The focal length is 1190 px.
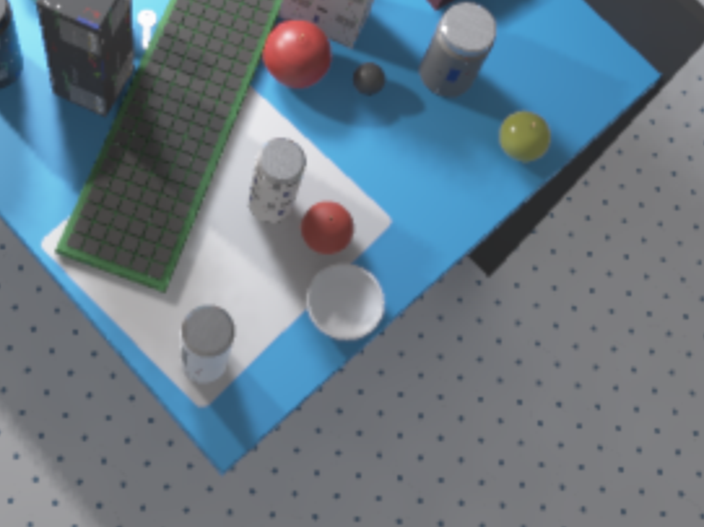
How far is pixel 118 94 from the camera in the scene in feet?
4.510

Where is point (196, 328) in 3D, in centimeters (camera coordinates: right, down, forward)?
(-15.4, 6.4, 117.5)

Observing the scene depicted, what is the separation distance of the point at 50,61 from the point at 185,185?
0.671 feet

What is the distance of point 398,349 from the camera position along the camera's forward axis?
7.406 ft

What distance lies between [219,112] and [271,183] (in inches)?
6.94

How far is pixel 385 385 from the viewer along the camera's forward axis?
2.233 m

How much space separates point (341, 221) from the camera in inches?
51.84

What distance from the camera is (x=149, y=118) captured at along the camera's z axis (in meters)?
1.358

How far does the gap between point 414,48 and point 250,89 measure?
0.700 feet

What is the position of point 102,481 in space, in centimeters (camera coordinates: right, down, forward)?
(-43.6, 38.0, 210.4)

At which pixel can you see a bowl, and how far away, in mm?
[344,302], 1343 mm

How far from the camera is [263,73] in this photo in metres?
1.416

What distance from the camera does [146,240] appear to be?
1318mm

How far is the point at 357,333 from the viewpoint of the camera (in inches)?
52.08
